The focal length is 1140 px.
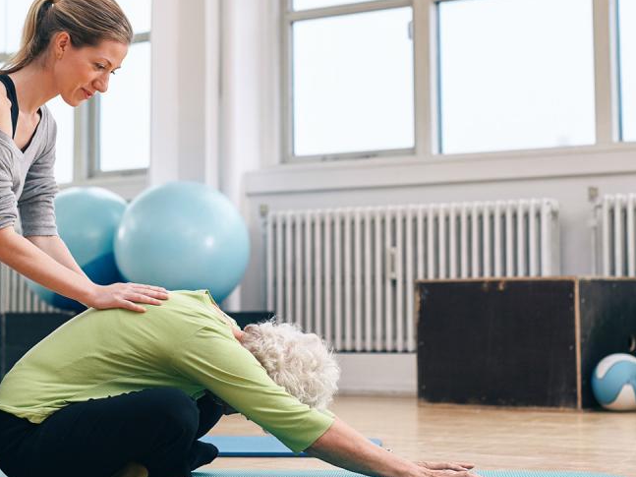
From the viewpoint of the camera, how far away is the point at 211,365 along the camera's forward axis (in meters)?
1.90

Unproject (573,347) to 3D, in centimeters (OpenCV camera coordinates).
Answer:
(96, 41, 435)

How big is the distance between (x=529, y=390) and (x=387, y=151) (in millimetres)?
1657

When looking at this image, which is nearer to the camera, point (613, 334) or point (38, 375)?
point (38, 375)

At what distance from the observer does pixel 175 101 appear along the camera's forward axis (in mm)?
5591

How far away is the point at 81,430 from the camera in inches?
77.8

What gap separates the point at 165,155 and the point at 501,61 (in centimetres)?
166

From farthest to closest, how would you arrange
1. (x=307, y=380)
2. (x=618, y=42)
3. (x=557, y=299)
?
(x=618, y=42) > (x=557, y=299) > (x=307, y=380)

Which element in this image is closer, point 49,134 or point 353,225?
point 49,134

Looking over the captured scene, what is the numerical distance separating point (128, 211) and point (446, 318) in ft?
4.44

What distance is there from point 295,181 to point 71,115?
1138mm

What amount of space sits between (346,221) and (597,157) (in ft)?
3.81

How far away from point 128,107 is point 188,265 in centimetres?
148

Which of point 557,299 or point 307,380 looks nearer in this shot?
point 307,380

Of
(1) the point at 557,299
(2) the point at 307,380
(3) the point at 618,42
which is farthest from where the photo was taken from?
(3) the point at 618,42

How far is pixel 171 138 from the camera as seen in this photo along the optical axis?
554 cm

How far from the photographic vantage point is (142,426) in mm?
1956

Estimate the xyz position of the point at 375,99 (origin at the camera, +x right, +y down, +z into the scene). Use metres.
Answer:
(0.29, -0.69, 5.71)

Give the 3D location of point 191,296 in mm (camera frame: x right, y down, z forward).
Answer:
(-229, 105, 2051)

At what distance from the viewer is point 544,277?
4396mm

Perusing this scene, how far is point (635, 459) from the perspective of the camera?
8.98ft

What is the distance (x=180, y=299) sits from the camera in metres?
2.02

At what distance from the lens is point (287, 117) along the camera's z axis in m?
5.90
